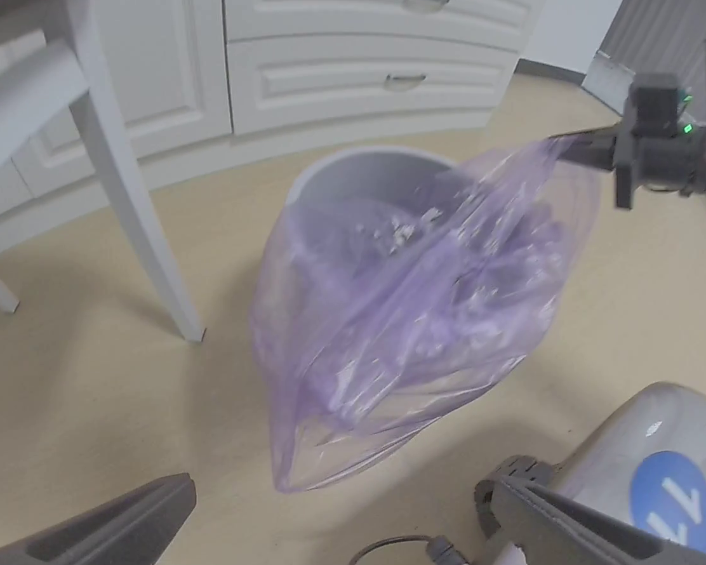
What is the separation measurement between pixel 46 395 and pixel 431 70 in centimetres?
99.1

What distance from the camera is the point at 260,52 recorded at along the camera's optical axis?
514 millimetres

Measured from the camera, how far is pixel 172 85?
1.561ft

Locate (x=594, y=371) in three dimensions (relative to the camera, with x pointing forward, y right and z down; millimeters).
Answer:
(503, 441, 149)

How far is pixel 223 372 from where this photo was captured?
41.5cm

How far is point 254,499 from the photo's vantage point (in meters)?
0.325

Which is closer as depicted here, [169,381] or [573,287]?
[169,381]

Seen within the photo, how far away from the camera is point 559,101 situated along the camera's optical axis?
1478 millimetres

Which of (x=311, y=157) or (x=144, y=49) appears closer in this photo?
(x=144, y=49)

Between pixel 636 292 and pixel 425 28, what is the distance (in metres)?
0.777

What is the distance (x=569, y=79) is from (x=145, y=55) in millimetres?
2527

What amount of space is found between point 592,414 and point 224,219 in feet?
2.412

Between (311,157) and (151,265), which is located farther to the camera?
(311,157)

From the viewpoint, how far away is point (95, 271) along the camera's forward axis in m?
0.480

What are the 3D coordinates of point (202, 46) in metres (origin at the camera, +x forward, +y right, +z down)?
(0.454, -0.242, -0.395)

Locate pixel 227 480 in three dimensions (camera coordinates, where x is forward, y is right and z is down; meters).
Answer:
(0.332, -0.150, 0.233)

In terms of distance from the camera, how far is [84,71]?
155mm

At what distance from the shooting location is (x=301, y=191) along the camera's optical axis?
0.290 m

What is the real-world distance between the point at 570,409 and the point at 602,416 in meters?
0.075

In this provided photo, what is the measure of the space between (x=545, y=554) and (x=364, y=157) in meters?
0.348

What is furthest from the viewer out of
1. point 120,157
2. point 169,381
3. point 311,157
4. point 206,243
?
point 311,157

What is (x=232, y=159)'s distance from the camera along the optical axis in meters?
0.663

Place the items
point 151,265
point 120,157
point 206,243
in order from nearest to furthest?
1. point 120,157
2. point 151,265
3. point 206,243
